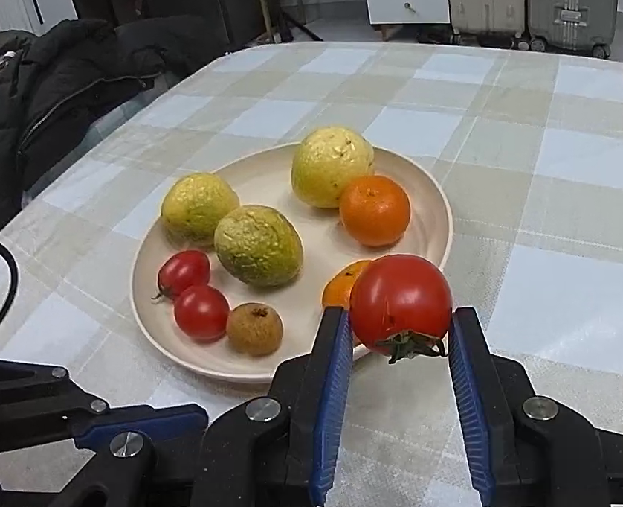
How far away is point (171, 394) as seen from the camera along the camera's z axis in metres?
0.27

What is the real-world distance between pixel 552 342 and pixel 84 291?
353 mm

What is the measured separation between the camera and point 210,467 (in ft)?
0.23

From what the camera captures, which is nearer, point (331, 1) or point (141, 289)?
point (141, 289)

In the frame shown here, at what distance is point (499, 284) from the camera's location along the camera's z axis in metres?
0.27

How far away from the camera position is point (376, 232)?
294 mm

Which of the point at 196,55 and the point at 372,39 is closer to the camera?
the point at 196,55

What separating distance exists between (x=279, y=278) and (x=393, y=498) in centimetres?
14.8

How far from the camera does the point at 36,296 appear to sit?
365 mm

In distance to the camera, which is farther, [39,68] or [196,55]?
[196,55]

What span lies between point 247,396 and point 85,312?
0.564ft

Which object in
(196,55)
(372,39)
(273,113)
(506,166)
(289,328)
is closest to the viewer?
(289,328)

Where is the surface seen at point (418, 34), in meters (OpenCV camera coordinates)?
(0.491, -1.054, 1.979)

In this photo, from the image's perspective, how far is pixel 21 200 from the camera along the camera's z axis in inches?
31.23

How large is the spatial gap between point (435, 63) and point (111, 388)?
1.719ft

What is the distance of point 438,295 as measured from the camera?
0.434ft

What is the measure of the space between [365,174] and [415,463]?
0.20 meters

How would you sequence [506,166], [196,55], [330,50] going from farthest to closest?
1. [196,55]
2. [330,50]
3. [506,166]

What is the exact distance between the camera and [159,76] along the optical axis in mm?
1004

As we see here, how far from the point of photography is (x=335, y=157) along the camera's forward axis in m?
0.32

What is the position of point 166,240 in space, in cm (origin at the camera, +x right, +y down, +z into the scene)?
(-11.2, -0.9, 34.0)

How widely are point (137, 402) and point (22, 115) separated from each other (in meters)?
0.79

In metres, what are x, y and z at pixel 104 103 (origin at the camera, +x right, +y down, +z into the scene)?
(-0.477, -0.317, 0.911)
